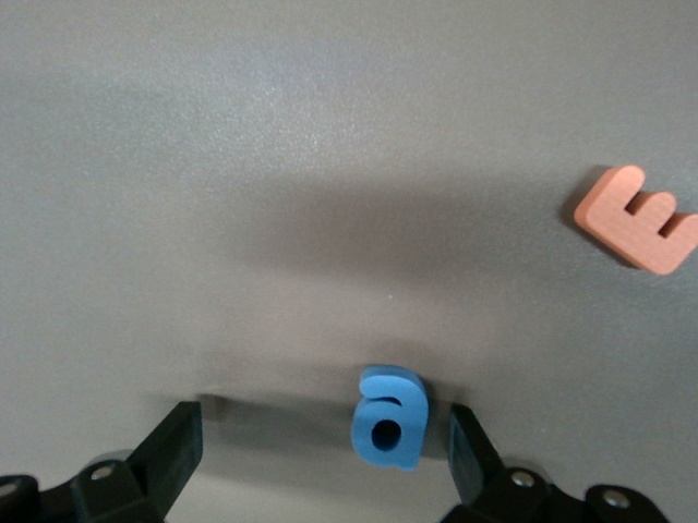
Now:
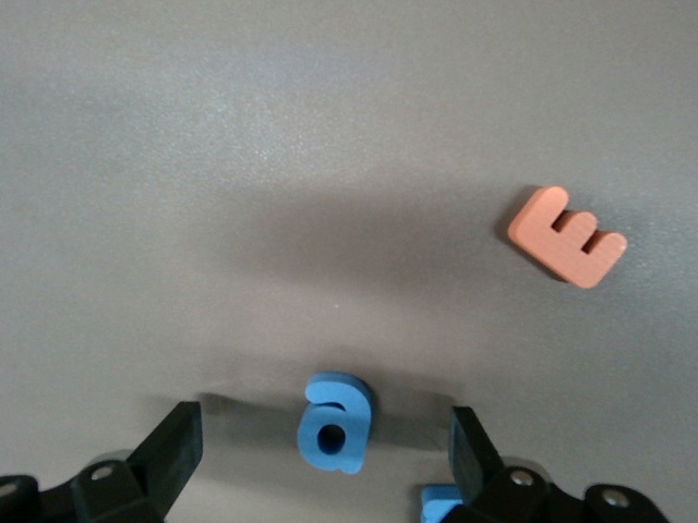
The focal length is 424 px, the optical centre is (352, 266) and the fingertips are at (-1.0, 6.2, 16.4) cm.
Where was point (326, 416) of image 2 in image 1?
[381, 411]
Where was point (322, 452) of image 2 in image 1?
[376, 449]
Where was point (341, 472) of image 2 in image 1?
[397, 469]
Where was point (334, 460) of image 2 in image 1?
[389, 457]
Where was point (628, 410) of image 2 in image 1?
out of view
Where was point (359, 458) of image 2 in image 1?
[415, 454]
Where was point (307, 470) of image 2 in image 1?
[352, 468]
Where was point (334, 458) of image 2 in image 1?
[389, 454]
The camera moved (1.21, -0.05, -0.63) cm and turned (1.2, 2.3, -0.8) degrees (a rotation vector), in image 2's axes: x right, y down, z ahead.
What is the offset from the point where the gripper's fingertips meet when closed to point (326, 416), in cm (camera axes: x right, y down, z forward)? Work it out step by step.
Same point in image 1: (381, 411)
Lens distortion: small
Without the rotation = (381, 411) rotated by (-1.2, -2.3, 0.8) degrees = (362, 421)
Parallax in x = 362 - 326 = 36 px
Pixels from centre = 362 - 352 = 10 px
Depth = (focal length * move right - pixels from centre * move ahead) / parallax = (424 * 1.21 - 10 * (-0.63)) / 36 = (513.04 - (-6.3)) / 36 = 519.34 / 36 = 14.4 cm
Right of the camera = (x - centre x) * depth / focal length = (326 - 352) * 14.4 / 424 = -0.9 cm
Down from the camera = (y - centre y) * depth / focal length = (416 - 266) * 14.4 / 424 = 5.1 cm
Offset = (right, down, depth) - fingertips = (-0.9, 5.1, 14.4) - (-1.0, 6.2, 16.4) = (0.1, -1.1, -2.0) cm
Between the fingers? maybe
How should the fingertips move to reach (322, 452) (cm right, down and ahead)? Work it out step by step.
Same point in image 1: (376, 449)
Lens distortion: small
Without the rotation = (376, 449) rotated by (-1.2, -2.3, 0.8) degrees = (356, 460)
Parallax in x = 356 - 322 = 34 px
Pixels from centre = 356 - 352 = 4 px
Depth = (focal length * move right - pixels from centre * move ahead) / parallax = (424 * 1.21 - 4 * (-0.63)) / 34 = (513.04 - (-2.52)) / 34 = 515.56 / 34 = 15.2 cm
Right of the camera = (x - centre x) * depth / focal length = (322 - 352) * 15.2 / 424 = -1.1 cm
Down from the camera = (y - centre y) * depth / focal length = (452 - 266) * 15.2 / 424 = 6.7 cm
Offset = (right, down, depth) - fingertips = (-1.1, 6.7, 15.2) - (-1.0, 6.2, 16.4) = (-0.1, 0.5, -1.2) cm
Between the fingers? yes
